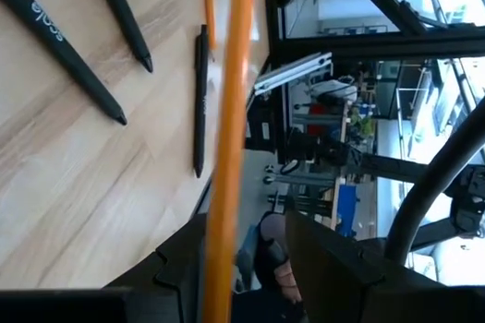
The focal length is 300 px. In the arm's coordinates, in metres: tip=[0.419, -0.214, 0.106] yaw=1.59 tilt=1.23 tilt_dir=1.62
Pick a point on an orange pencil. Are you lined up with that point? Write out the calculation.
Orange pencil: at (221, 239)
Going straight down, the gripper lands at: (38, 187)
Error right in the image ~ -0.029 m, ignoring height (the point only appears right of the landing spot because of the viewpoint)
Error up in the image ~ 0.009 m, ignoring height (the point only appears below the landing spot because of the viewpoint)
Image right, in the arm's axes = (cos(yaw), sin(yaw)) = (cos(1.59), sin(1.59)) = (-0.019, 1.000)
Image up, in the arm's axes = (-sin(yaw), cos(yaw)) = (-1.000, -0.019)
Move = error right * image right + error up * image up = -0.029 * (-0.019, 1.000) + 0.009 * (-1.000, -0.019) = (-0.008, -0.029) m
Target = tip + move = (0.419, -0.214) + (-0.008, -0.029) = (0.411, -0.243) m
Length of the move = sqrt((-0.008)**2 + (-0.029)**2) = 0.030 m
Lined up (within 0.02 m)? 0.030 >= 0.02, so no
